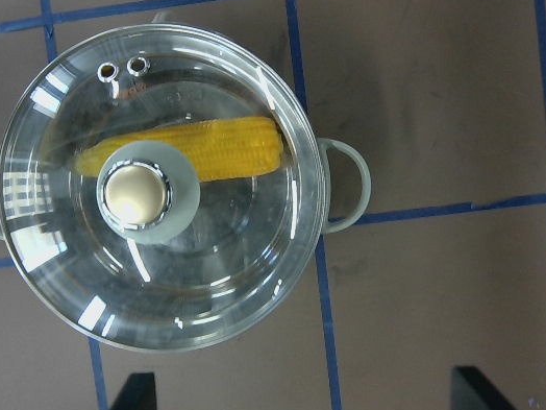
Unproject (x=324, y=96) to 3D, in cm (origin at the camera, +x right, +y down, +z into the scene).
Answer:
(5.1, -10.7, 47.3)

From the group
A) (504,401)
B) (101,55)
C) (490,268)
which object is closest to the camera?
(504,401)

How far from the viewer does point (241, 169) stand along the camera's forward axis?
392 millimetres

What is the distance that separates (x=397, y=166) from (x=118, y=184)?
287 millimetres

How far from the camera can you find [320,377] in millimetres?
499

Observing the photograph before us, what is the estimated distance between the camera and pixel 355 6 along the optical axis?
464 mm

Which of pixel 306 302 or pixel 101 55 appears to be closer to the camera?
pixel 101 55

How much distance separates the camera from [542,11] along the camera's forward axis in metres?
0.460

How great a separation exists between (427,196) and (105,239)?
1.015ft

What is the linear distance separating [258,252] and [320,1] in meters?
0.249

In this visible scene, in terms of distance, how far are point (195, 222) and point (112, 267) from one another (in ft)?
0.274

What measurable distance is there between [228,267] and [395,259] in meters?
0.169

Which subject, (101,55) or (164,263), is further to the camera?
(164,263)

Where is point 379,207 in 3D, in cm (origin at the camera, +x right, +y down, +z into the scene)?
(10.7, 0.2, 48.2)

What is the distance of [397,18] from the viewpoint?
0.464 m

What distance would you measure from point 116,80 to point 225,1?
16.0 cm

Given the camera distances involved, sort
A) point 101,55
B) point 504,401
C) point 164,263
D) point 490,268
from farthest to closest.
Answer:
point 490,268 > point 164,263 > point 101,55 > point 504,401

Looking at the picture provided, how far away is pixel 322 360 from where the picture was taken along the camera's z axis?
1.632 feet

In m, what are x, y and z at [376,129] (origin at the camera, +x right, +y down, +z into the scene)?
(0.102, -0.074, 0.474)

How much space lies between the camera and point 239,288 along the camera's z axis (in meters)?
0.400

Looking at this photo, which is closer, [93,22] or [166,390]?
[93,22]

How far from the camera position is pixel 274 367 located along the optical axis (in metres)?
0.500

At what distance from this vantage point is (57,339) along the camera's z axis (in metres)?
0.505
